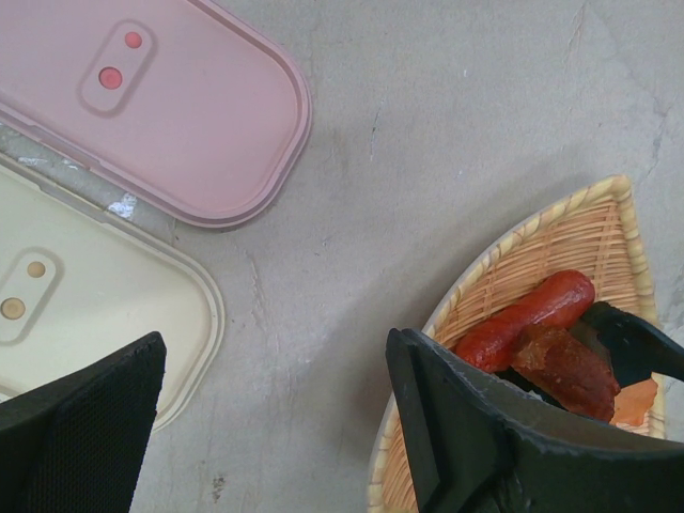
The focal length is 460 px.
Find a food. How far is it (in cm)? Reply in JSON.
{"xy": [556, 362], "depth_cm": 23.5}
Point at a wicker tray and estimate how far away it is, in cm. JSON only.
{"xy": [580, 235], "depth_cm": 26.6}
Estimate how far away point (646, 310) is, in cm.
28.6
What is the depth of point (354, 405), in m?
0.270
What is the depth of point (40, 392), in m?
0.091
